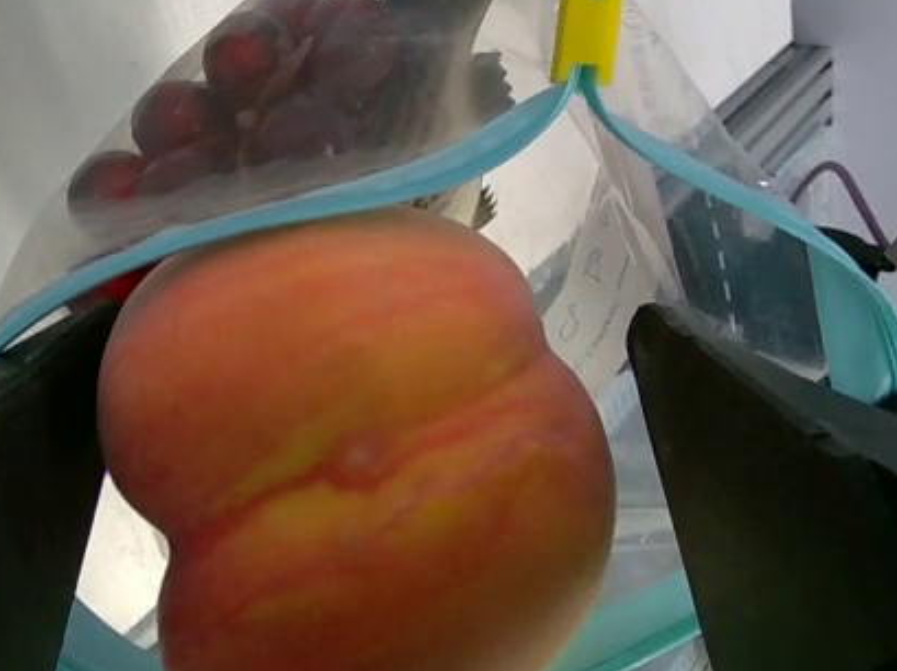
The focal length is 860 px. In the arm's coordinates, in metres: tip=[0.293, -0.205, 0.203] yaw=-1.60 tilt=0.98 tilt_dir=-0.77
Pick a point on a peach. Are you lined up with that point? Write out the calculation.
Peach: pixel (360, 448)
Going straight down, the gripper lands at: (384, 320)
Gap right in the picture ~ -0.033 m
Gap up in the picture ~ -0.001 m
Picture right, in the arm's axes = (cos(yaw), sin(yaw)) = (cos(-1.60), sin(-1.60)) = (-0.029, -1.000)
Picture up, in the arm's axes = (-sin(yaw), cos(yaw)) = (1.000, -0.029)
Move = gap right * picture right + gap up * picture up = -0.033 * (-0.029, -1.000) + (-0.001) * (1.000, -0.029) = (0.000, 0.033) m
New position = tip + move = (0.293, -0.205) + (0.000, 0.033) = (0.293, -0.172) m
Length of the move = sqrt(0.000**2 + 0.033**2) = 0.033 m
Lined up (within 0.02 m)? 0.033 >= 0.02, so no
